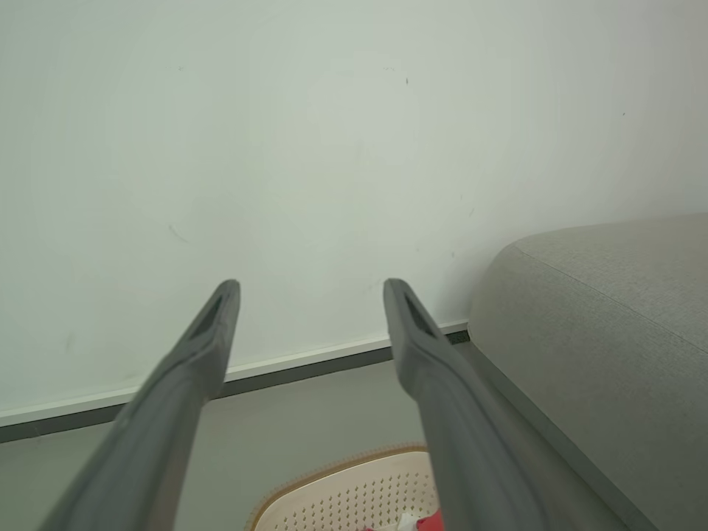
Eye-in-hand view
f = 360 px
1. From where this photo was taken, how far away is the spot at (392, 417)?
704 mm.
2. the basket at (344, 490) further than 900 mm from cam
Nope.
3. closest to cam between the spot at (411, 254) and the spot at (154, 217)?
The spot at (154, 217).
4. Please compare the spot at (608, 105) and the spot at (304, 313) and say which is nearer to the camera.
The spot at (304, 313).
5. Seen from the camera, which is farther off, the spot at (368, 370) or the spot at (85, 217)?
The spot at (368, 370).
